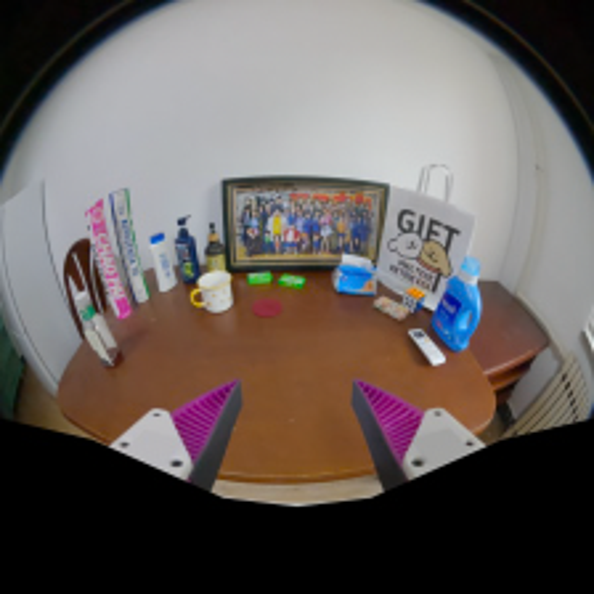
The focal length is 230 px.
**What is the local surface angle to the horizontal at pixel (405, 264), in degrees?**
86 deg

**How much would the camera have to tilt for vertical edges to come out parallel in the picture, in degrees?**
34 deg

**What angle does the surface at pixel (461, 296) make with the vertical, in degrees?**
2 deg

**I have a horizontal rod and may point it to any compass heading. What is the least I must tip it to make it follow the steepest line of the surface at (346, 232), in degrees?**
79 deg

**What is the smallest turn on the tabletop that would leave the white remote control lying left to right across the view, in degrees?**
79 deg

